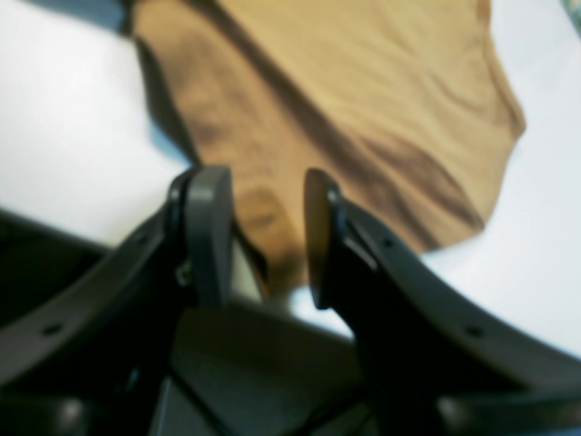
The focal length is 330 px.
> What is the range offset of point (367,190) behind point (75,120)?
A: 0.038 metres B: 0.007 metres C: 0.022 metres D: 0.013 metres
A: 0.038 metres
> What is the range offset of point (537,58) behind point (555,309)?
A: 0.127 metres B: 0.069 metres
A: 0.127 metres
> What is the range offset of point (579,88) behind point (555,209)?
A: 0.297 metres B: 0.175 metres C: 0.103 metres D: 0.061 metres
C: 0.103 metres
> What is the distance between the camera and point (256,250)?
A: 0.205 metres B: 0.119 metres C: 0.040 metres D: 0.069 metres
B: 0.119 metres
